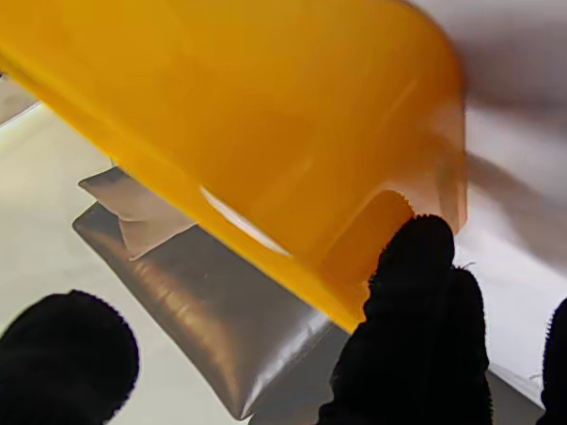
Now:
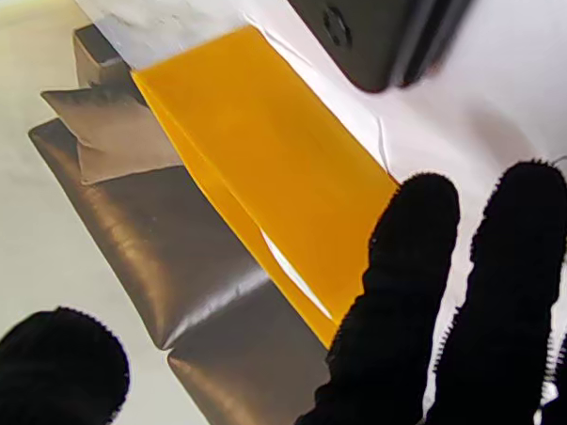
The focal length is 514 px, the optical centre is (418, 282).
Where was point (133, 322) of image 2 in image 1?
[204, 395]
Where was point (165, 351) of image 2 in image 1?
[243, 420]
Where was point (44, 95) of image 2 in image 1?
[82, 184]
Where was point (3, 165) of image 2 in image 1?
[54, 263]
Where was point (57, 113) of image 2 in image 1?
[96, 197]
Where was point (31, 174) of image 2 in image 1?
[81, 265]
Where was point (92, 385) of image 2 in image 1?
on the gripper
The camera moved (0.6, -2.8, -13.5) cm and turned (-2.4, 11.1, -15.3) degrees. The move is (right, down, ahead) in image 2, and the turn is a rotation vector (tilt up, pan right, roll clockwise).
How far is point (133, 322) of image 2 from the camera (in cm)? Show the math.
Match in image 1: (204, 395)
Lens distortion: small
Corrected for the turn = (204, 395) rotated by (2.4, -11.1, 15.3) degrees = (55, 303)
Shift in x = 55 - 133 = -78 px
Pixels from centre = 55 - 418 = -363 px
Depth = (focal length · move right - pixels from centre · move ahead) / shift = (514 · 0.6 - (-363) · (-13.5)) / (-78) = (308.4 - 4900.5) / (-78) = -4592.1 / (-78) = 58.9 cm
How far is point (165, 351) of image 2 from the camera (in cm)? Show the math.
Match in image 1: (243, 420)
Lens distortion: small
Corrected for the turn = (243, 420) rotated by (2.4, -11.1, 15.3) degrees = (94, 340)
Shift in x = 94 - 165 = -71 px
Pixels from centre = 94 - 418 = -324 px
Depth = (focal length · move right - pixels from centre · move ahead) / shift = (514 · 0.6 - (-324) · (-13.5)) / (-71) = (308.4 - 4374) / (-71) = -4065.6 / (-71) = 57.3 cm
